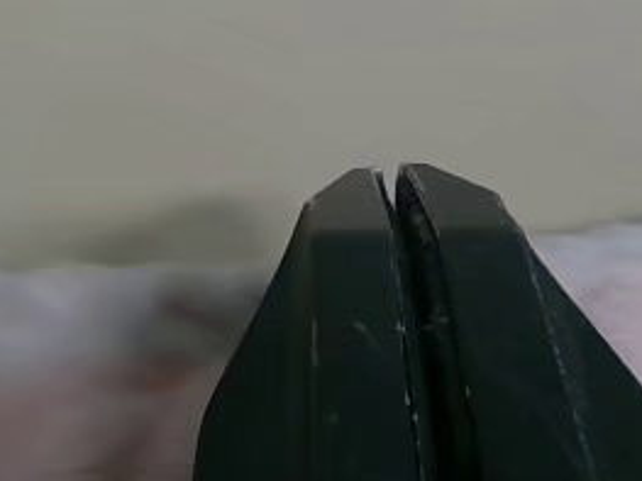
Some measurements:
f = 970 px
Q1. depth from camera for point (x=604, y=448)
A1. 6.5 cm

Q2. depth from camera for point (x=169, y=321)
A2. 9.4 cm

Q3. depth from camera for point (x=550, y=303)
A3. 7.4 cm

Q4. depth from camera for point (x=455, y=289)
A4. 7.3 cm

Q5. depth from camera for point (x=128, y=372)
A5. 8.9 cm

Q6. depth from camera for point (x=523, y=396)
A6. 6.6 cm

